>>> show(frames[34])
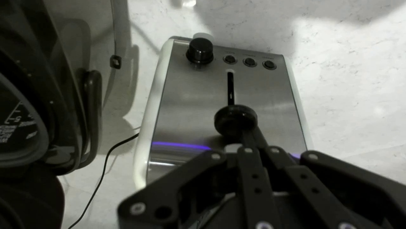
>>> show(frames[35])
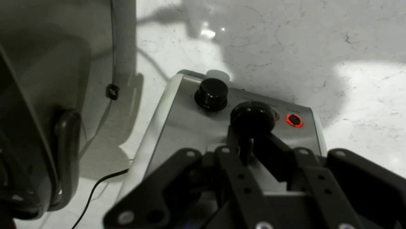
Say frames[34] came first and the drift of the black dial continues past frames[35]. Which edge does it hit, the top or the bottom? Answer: the bottom
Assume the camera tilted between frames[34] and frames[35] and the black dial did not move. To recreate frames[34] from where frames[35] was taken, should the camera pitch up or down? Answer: down
